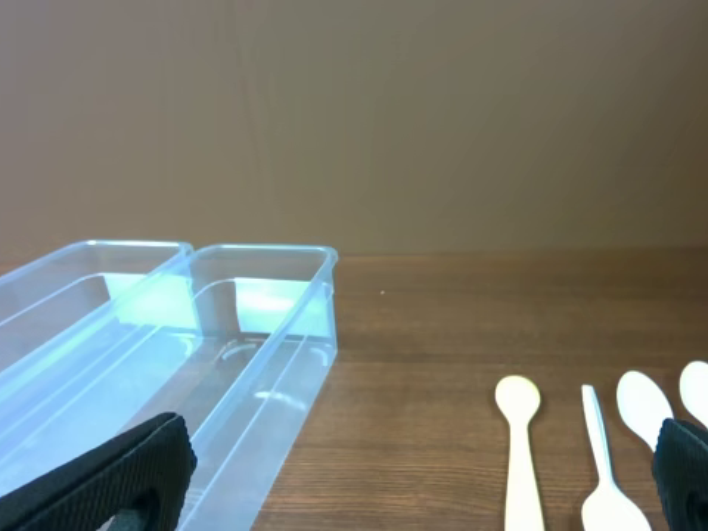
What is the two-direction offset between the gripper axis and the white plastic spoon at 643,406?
The alignment correction needed for the white plastic spoon at 643,406 in the gripper's own frame is 16.1 centimetres to the right and 16.8 centimetres down.
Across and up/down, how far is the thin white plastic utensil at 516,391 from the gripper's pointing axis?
To center the thin white plastic utensil at 516,391 on the tool axis, the gripper moves 7.3 centimetres to the right and 17.7 centimetres down.
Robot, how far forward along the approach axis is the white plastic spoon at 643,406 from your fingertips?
That'd be 20.2 centimetres.
